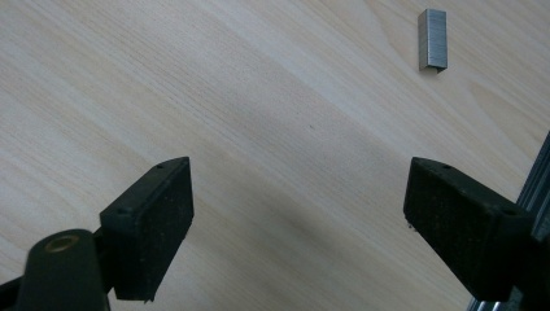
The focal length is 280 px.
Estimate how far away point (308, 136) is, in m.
0.149
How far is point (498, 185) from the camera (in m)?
0.163
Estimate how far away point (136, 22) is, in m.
0.144
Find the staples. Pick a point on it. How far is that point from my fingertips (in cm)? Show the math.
Where the fingertips would meet: at (296, 171), depth: about 11.2 cm
Staples: at (432, 39), depth: about 16.1 cm
Ahead = object depth - fingertip depth = 16.1 - 11.2 = 4.9 cm
Right of the fingertips: about 8.2 cm
Down from the fingertips: about -7.3 cm
Straight-line distance = sqrt(ahead^2 + right^2 + down^2) = sqrt(4.9^2 + 8.2^2 + (-7.3)^2) = 12.0 cm
